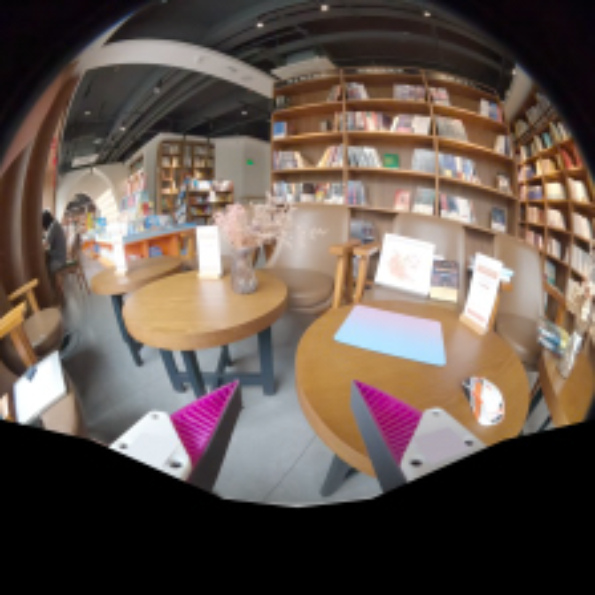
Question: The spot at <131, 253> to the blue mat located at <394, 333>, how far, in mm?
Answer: 2951 millimetres.

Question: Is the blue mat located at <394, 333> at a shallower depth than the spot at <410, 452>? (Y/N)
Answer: N.

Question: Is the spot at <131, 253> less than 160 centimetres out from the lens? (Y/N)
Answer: N.

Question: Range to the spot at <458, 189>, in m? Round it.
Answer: 1.63 metres.

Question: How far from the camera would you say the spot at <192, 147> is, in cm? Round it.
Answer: 441 centimetres.

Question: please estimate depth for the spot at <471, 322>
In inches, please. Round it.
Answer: 22 inches.

